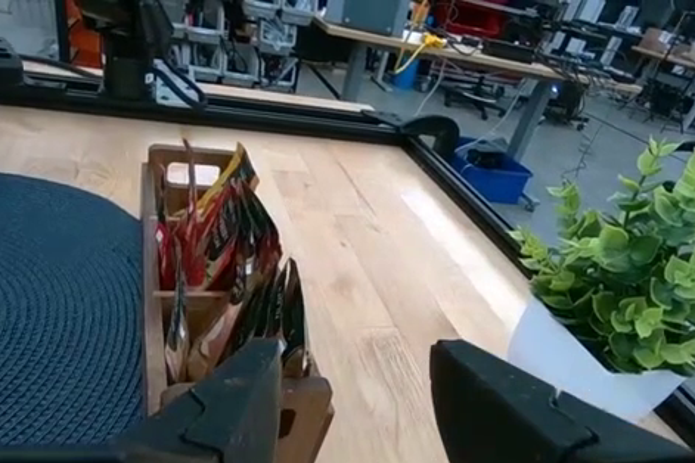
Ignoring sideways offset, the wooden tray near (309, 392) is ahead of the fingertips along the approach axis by 2.6 inches.
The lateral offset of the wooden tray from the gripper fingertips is 0.4 inches left.
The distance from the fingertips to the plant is 7.1 inches.
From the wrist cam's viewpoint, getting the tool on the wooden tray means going down.
